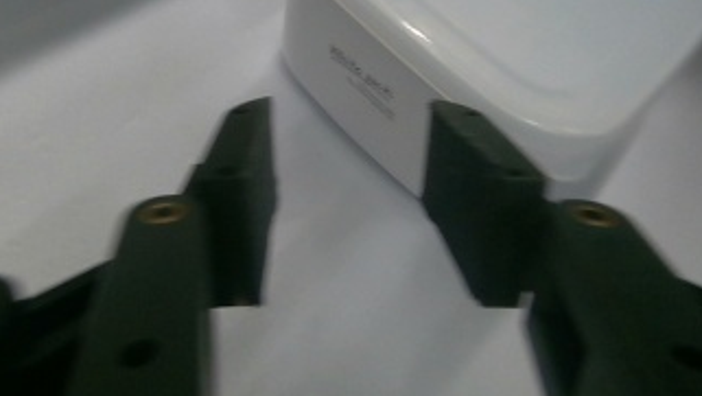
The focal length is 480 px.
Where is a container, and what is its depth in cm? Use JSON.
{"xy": [464, 18], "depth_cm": 12.6}
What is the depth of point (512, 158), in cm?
8.3
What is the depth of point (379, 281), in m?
0.15
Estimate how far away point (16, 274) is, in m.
0.13
